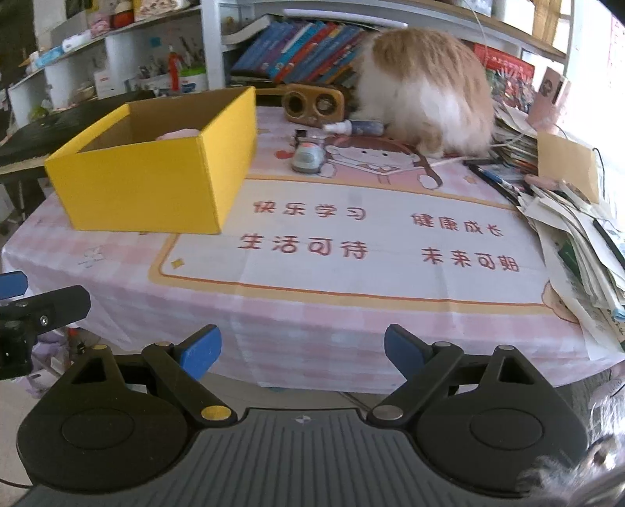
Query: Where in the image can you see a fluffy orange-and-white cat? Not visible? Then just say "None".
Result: (426, 94)
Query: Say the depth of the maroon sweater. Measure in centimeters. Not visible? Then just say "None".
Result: None
